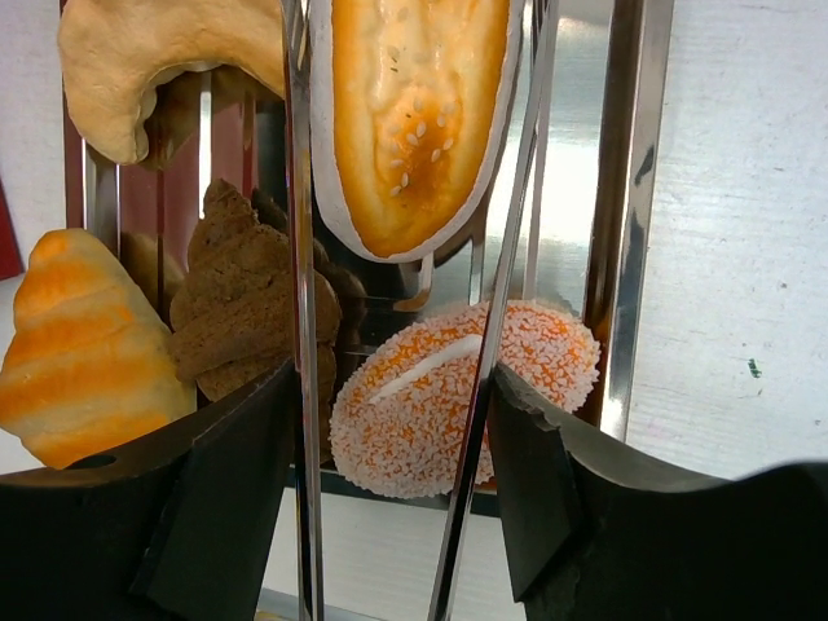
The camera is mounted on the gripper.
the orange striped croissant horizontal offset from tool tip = left: 12.0 centimetres
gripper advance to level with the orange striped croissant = 2.1 centimetres
